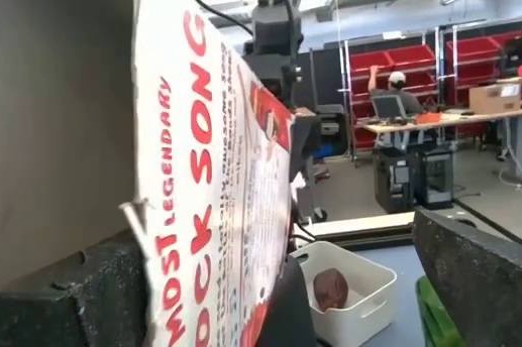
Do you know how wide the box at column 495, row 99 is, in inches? roughly 9.6 in
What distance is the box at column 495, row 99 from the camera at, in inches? roughly 109.3 in
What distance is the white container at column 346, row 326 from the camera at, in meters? roughly 0.463 m
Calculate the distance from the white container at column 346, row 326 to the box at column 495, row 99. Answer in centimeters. roughly 310.4 cm
